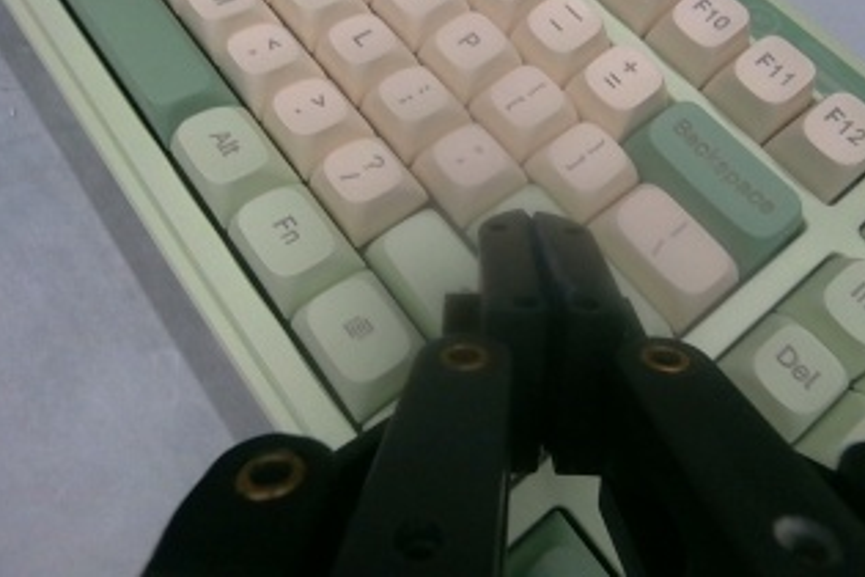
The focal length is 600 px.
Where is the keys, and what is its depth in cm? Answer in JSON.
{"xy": [665, 248], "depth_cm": 11.3}
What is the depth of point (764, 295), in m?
0.117
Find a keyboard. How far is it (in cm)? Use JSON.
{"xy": [448, 94], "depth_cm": 12.6}
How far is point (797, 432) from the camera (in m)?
0.105
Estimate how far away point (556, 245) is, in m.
0.089
